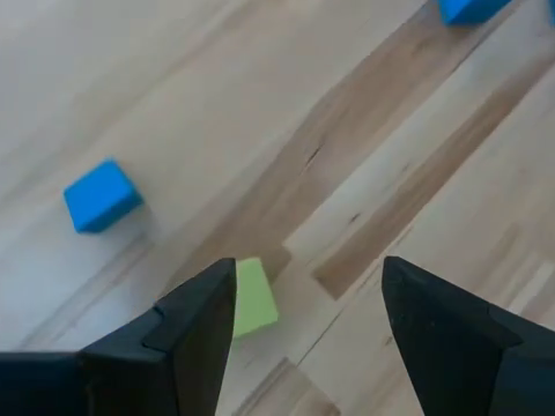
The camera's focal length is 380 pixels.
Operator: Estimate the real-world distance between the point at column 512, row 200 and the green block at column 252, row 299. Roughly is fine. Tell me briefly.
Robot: Roughly 0.17 m in a straight line.
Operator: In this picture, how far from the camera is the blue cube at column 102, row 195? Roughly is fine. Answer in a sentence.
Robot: The camera is 0.17 m from the blue cube at column 102, row 195.
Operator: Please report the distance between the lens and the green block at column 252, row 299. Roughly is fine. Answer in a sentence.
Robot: It's about 0.18 m away.
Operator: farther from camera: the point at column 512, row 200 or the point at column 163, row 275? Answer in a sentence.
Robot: It would be the point at column 512, row 200.
